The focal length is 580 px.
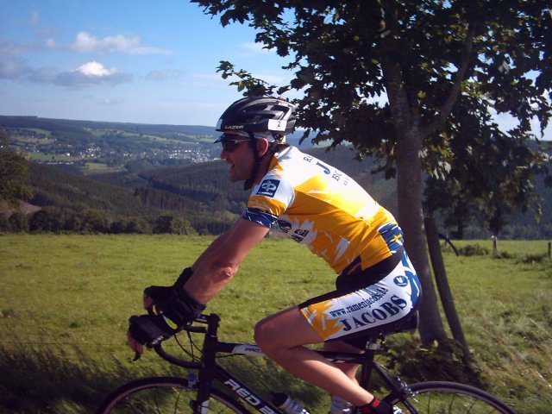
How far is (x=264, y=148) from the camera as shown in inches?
114

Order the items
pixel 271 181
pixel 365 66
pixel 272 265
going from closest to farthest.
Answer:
pixel 271 181
pixel 365 66
pixel 272 265

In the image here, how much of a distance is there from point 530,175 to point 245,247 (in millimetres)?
4270

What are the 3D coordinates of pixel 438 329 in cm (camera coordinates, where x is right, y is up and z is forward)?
(165, -124, 586)

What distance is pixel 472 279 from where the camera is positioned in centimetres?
2148

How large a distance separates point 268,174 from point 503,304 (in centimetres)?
1333

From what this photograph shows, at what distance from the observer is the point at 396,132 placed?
5742mm

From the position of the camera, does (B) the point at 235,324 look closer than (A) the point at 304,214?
No

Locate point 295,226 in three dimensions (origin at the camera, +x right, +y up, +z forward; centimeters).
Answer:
(9, -9, 280)

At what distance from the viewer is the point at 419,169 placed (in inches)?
228

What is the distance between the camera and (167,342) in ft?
24.8

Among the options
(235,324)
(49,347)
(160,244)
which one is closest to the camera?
(49,347)

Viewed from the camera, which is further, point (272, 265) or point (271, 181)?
point (272, 265)

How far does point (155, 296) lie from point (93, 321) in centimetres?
1035

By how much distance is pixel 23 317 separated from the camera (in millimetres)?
11891

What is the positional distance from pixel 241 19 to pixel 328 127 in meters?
1.29

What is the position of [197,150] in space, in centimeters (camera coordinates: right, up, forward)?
(-791, 566, 5778)

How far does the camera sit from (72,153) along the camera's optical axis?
44.5m

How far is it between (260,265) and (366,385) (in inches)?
829

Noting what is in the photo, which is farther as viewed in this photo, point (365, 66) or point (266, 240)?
point (266, 240)

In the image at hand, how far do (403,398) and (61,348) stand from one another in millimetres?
2728

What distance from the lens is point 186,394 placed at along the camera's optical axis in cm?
293

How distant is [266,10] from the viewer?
496 centimetres
